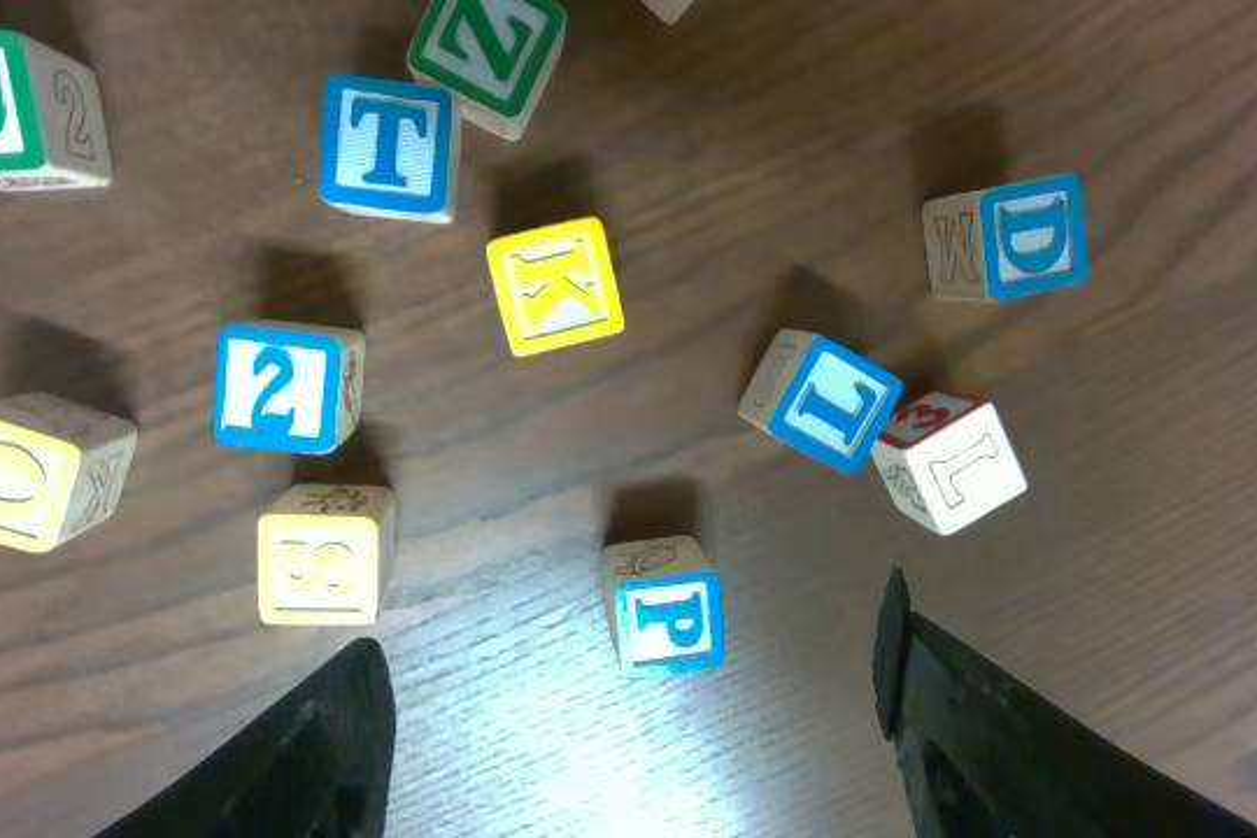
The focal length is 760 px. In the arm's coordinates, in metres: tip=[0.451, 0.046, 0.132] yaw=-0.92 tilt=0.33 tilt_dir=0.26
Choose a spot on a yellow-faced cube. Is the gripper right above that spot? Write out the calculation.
Yellow-faced cube: at (329, 524)
Where the gripper would land: (562, 470)
Error right in the image ≈ -0.062 m
Error up in the image ≈ -0.007 m
Image right, in the arm's axes = (cos(yaw), sin(yaw)) = (cos(-0.92), sin(-0.92)) = (0.606, -0.796)
Image up, in the arm's axes = (-sin(yaw), cos(yaw)) = (0.796, 0.606)
Move = error right * image right + error up * image up = -0.062 * (0.606, -0.796) + (-0.007) * (0.796, 0.606) = (-0.043, 0.045) m
Target = tip + move = (0.451, 0.046) + (-0.043, 0.045) = (0.408, 0.091) m
Distance to move = sqrt((-0.043)^2 + 0.045^2) = 0.062 m
Lined up (within 0.02 m)? 0.062 >= 0.02, so no
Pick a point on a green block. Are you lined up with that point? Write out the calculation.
Green block: at (483, 54)
Where the gripper would land: (562, 470)
Error right in the image ≈ -0.020 m
Error up in the image ≈ 0.111 m
Image right, in the arm's axes = (cos(yaw), sin(yaw)) = (cos(-0.92), sin(-0.92)) = (0.606, -0.796)
Image up, in the arm's axes = (-sin(yaw), cos(yaw)) = (0.796, 0.606)
Move = error right * image right + error up * image up = -0.020 * (0.606, -0.796) + 0.111 * (0.796, 0.606) = (0.076, 0.083) m
Target = tip + move = (0.451, 0.046) + (0.076, 0.083) = (0.527, 0.129) m
Distance to move = sqrt(0.076^2 + 0.083^2) = 0.113 m
Lined up (within 0.02 m)? 0.113 >= 0.02, so no
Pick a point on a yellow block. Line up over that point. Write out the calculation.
Yellow block: at (8, 466)
Where the gripper would land: (562, 470)
Error right in the image ≈ -0.137 m
Error up in the image ≈ 0.010 m
Image right, in the arm's axes = (cos(yaw), sin(yaw)) = (cos(-0.92), sin(-0.92)) = (0.606, -0.796)
Image up, in the arm's axes = (-sin(yaw), cos(yaw)) = (0.796, 0.606)
Move = error right * image right + error up * image up = -0.137 * (0.606, -0.796) + 0.010 * (0.796, 0.606) = (-0.075, 0.115) m
Target = tip + move = (0.451, 0.046) + (-0.075, 0.115) = (0.376, 0.161) m
Distance to move = sqrt((-0.075)^2 + 0.115^2) = 0.137 m
Lined up before the move (within 0.02 m)? 0.137 >= 0.02, so no
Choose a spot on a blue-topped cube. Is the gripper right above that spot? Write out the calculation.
Blue-topped cube: at (389, 138)
Where the gripper would land: (562, 470)
Error right in the image ≈ -0.043 m
Error up in the image ≈ 0.091 m
Image right, in the arm's axes = (cos(yaw), sin(yaw)) = (cos(-0.92), sin(-0.92)) = (0.606, -0.796)
Image up, in the arm's axes = (-sin(yaw), cos(yaw)) = (0.796, 0.606)
Move = error right * image right + error up * image up = -0.043 * (0.606, -0.796) + 0.091 * (0.796, 0.606) = (0.046, 0.089) m
Target = tip + move = (0.451, 0.046) + (0.046, 0.089) = (0.497, 0.135) m
Distance to move = sqrt(0.046^2 + 0.089^2) = 0.100 m
Lined up (within 0.02 m)? 0.100 >= 0.02, so no
